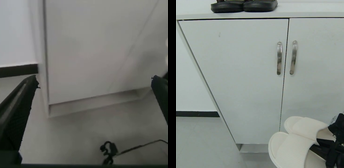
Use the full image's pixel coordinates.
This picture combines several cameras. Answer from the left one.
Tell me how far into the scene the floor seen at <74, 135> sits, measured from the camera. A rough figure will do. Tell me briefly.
In this image, the depth of the floor seen at <74, 135> is roughly 563 mm.

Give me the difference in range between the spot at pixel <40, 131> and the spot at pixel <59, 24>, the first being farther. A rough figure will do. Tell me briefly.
Depth-wise, the spot at pixel <40, 131> exceeds the spot at pixel <59, 24> by 294 mm.

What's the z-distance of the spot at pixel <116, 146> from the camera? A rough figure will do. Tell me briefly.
From the viewpoint of this photo, the spot at pixel <116, 146> is 567 mm away.

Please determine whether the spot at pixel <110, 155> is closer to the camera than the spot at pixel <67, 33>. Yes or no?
No.

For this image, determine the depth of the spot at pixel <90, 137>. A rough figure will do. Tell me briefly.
Measured from the camera, the spot at pixel <90, 137> is 569 mm away.

